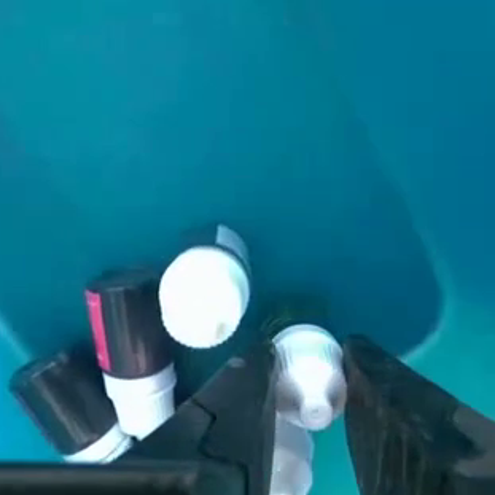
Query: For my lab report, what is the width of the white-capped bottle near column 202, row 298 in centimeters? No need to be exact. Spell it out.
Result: Two centimetres
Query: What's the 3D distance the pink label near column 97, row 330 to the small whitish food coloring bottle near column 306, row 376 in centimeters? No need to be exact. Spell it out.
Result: Five centimetres
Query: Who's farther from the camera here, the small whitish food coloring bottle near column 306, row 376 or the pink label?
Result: The pink label
